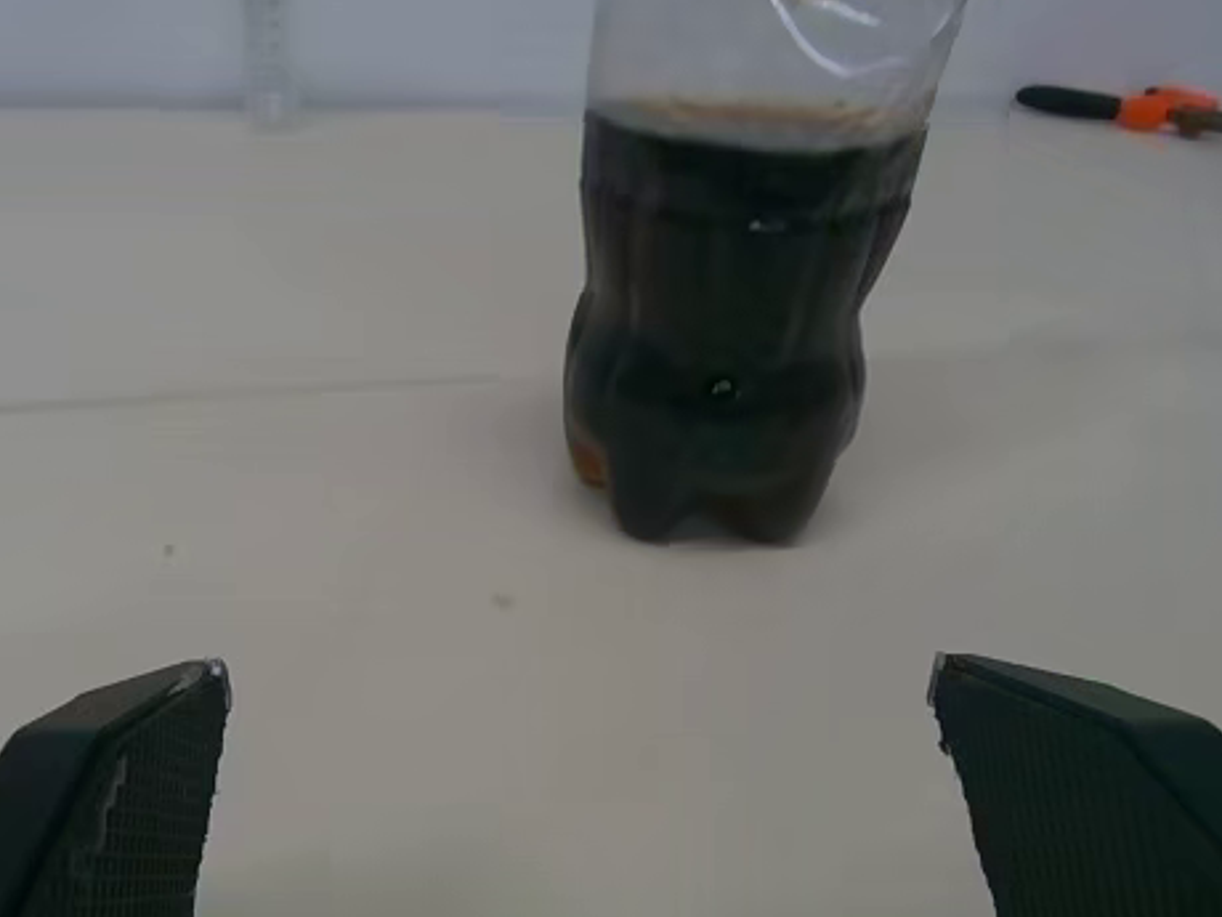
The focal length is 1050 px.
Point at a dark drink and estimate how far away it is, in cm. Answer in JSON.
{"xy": [721, 352], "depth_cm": 20.1}
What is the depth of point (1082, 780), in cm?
7.8
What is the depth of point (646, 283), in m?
0.198
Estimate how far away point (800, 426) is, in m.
0.210
